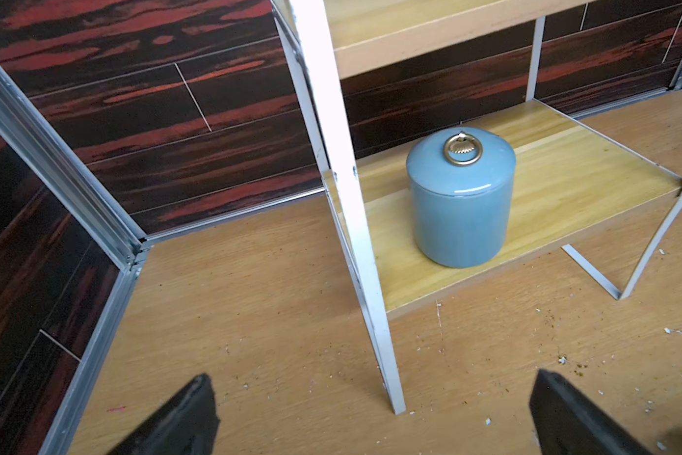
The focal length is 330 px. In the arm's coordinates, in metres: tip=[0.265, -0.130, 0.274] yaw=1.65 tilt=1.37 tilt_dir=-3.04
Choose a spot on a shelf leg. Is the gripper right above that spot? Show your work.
Shelf leg: pixel (304, 37)
Going straight down, the gripper lands: below the image
Error right in the image ≈ -0.014 m
Error up in the image ≈ 0.086 m
Image right, in the arm's axes = (cos(yaw), sin(yaw)) = (cos(1.65), sin(1.65)) = (-0.079, 0.997)
Image up, in the arm's axes = (-sin(yaw), cos(yaw)) = (-0.997, -0.079)
Move = error right * image right + error up * image up = -0.014 * (-0.079, 0.997) + 0.086 * (-0.997, -0.079) = (-0.085, -0.021) m
Target = tip + move = (0.265, -0.130) + (-0.085, -0.021) = (0.180, -0.151) m
Distance to move = sqrt((-0.085)^2 + (-0.021)^2) = 0.088 m
Lined up (within 0.02 m)? 0.088 >= 0.02, so no
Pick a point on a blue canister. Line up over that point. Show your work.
Blue canister: pixel (461, 164)
Going straight down, the gripper lands: below the image
Error right in the image ≈ 0.056 m
Error up in the image ≈ 0.134 m
Image right, in the arm's axes = (cos(yaw), sin(yaw)) = (cos(1.65), sin(1.65)) = (-0.079, 0.997)
Image up, in the arm's axes = (-sin(yaw), cos(yaw)) = (-0.997, -0.079)
Move = error right * image right + error up * image up = 0.056 * (-0.079, 0.997) + 0.134 * (-0.997, -0.079) = (-0.138, 0.045) m
Target = tip + move = (0.265, -0.130) + (-0.138, 0.045) = (0.127, -0.085) m
Distance to move = sqrt((-0.138)^2 + 0.045^2) = 0.145 m
Lined up already (within 0.02 m)? 0.145 >= 0.02, so no
